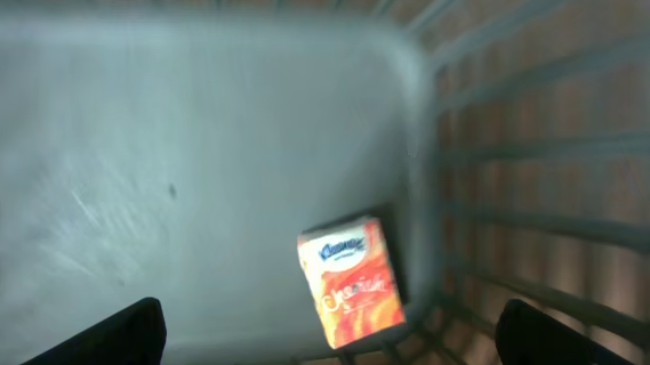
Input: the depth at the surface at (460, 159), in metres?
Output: 0.233 m
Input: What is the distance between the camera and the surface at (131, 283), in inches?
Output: 9.2 in
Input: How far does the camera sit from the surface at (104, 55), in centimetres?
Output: 22.3 cm
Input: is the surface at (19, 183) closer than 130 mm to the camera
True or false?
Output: False
